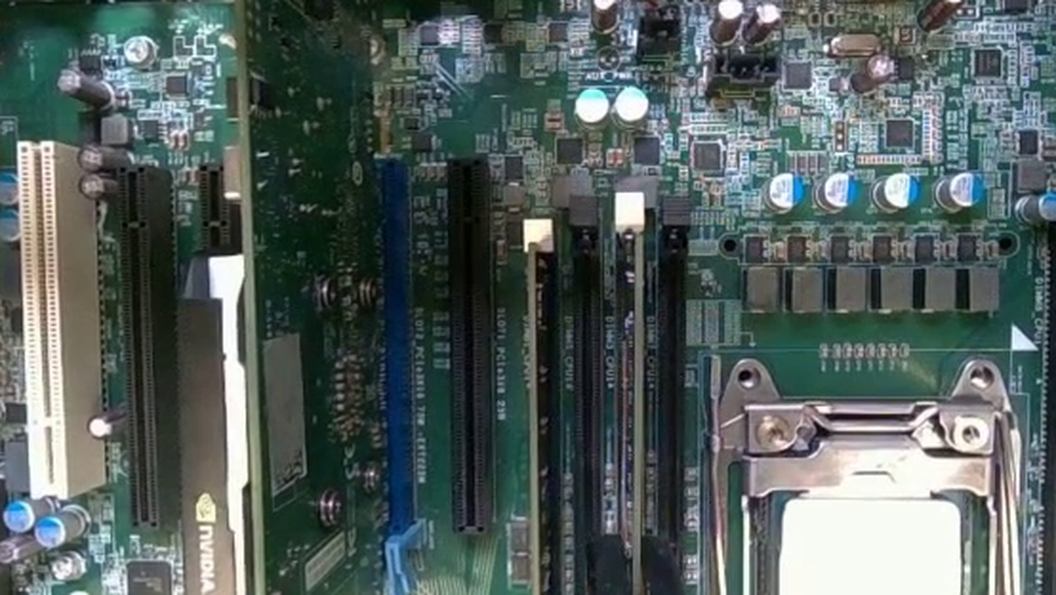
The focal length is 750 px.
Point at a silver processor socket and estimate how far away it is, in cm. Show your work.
Pixel: (870, 504)
Edges: (710, 520), (1016, 520)
Span in the image = 1016 - 710 = 306 px
Physical span ≈ 7.4 cm
Depth = focal length * physical span / span in the image = 750 * 7.4 / 306 = 18.1 cm
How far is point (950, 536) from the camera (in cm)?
17.9
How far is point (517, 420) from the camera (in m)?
0.19
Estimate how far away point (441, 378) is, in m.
0.19
